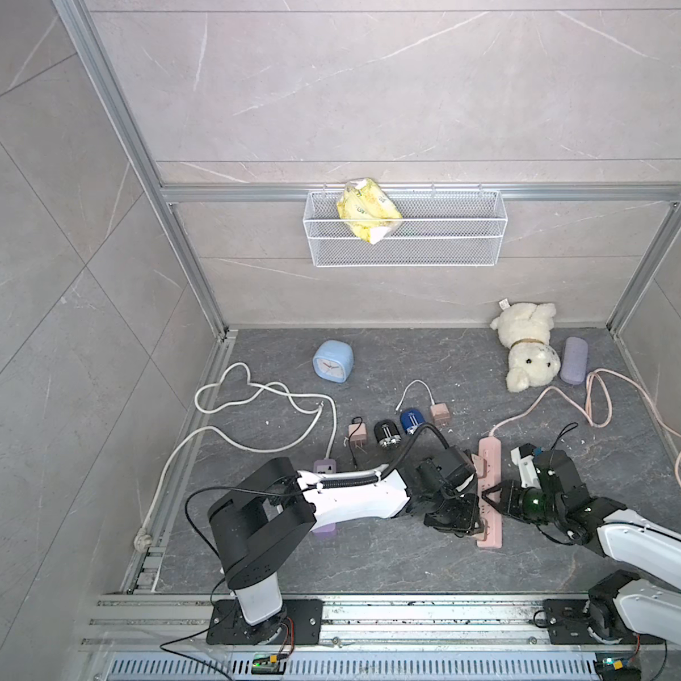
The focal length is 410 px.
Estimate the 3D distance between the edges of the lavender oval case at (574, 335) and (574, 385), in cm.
16.5
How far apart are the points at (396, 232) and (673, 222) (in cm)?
66.1
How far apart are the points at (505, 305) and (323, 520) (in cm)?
85.6
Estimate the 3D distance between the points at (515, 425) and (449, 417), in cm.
16.6
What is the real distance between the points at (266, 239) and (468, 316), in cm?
60.8
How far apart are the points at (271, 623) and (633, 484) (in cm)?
78.9
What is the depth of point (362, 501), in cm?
53.8
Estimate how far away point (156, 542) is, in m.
0.868
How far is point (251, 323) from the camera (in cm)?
127.2
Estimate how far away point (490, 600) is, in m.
0.786
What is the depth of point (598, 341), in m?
1.200
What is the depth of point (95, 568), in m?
0.777
